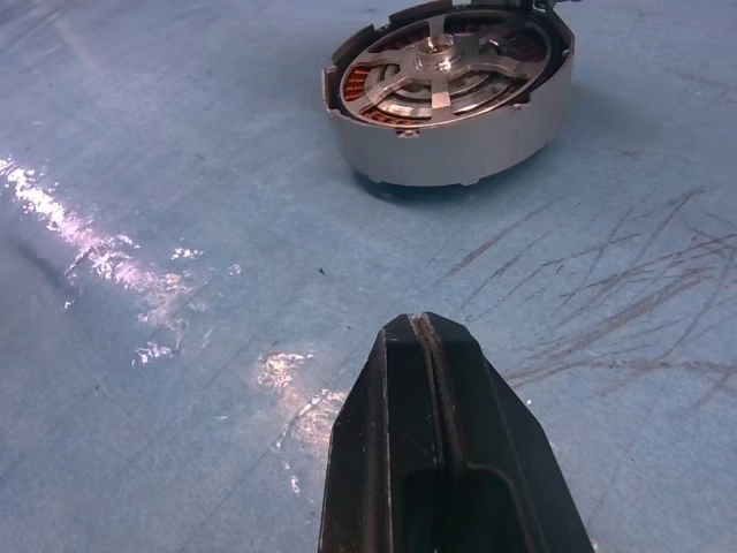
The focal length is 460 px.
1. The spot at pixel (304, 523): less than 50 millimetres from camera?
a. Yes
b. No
b
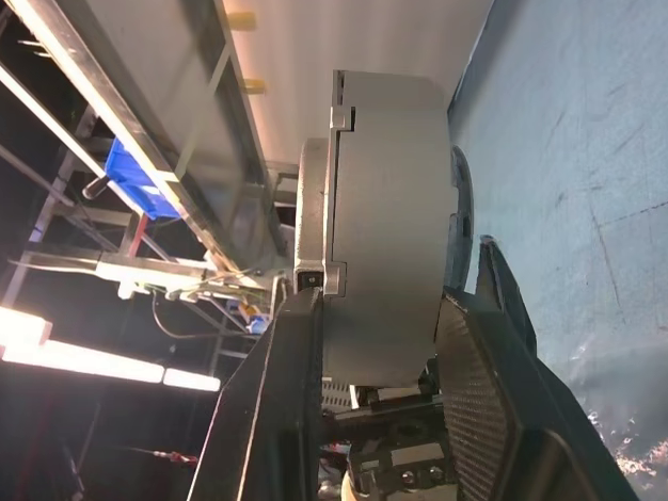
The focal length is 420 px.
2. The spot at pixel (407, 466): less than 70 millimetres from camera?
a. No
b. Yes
a
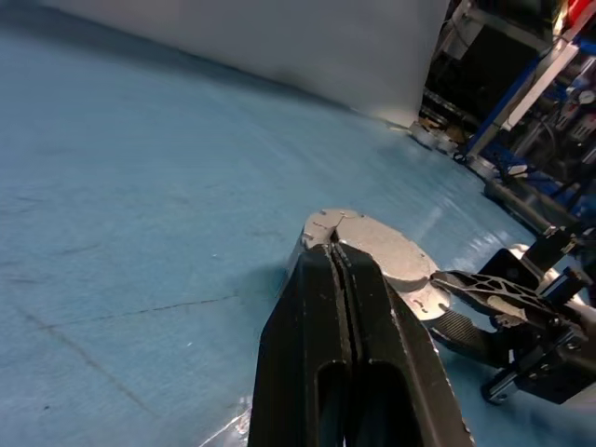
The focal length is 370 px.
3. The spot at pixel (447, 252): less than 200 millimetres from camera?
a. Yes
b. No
b
